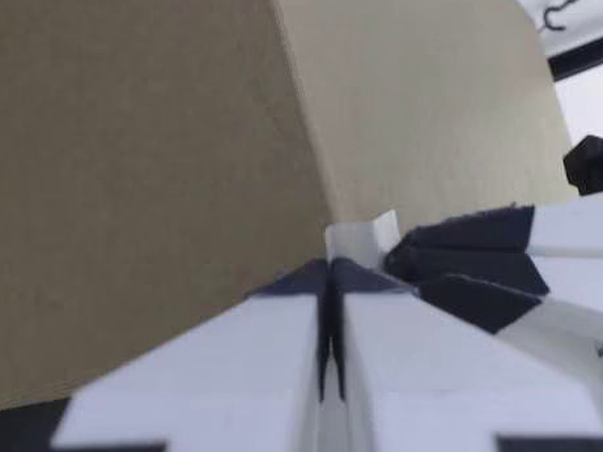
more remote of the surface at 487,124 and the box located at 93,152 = surface at 487,124
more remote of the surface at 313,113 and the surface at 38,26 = surface at 38,26
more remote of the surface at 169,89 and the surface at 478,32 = surface at 478,32
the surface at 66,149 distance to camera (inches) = 8.1
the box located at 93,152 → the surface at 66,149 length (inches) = 0.4
